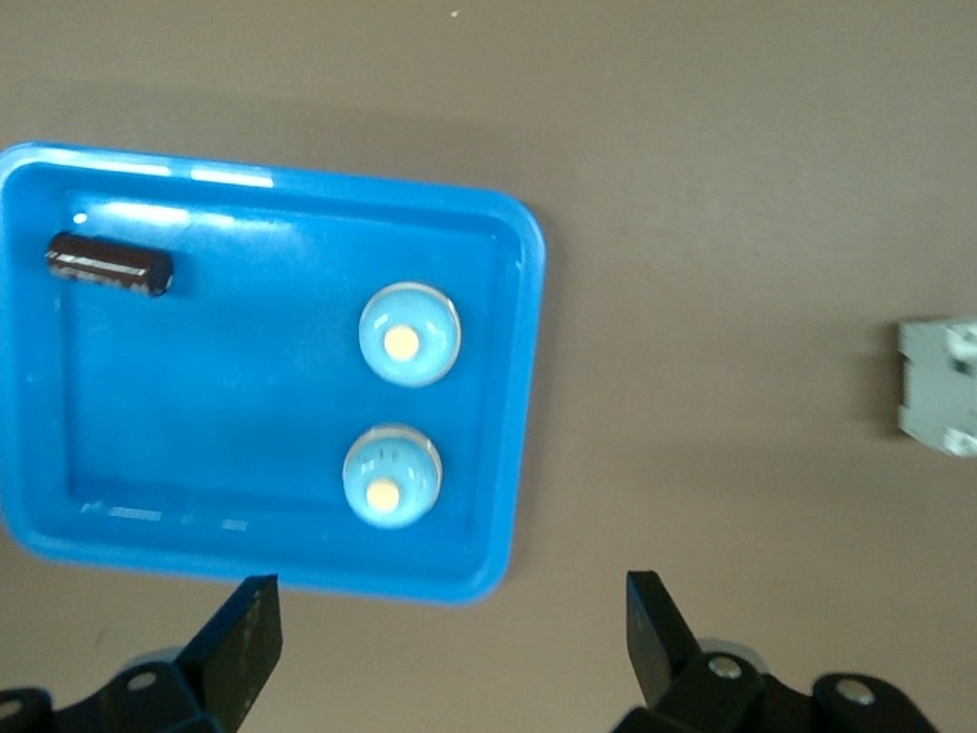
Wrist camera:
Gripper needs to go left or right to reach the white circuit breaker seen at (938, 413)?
right

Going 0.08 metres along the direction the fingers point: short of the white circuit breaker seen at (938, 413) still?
yes

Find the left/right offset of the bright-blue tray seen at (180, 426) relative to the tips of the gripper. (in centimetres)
left 19.9 centimetres

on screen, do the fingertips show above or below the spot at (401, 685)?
above

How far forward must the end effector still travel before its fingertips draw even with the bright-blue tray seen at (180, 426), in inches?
9.4 inches

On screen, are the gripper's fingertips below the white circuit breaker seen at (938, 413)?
yes

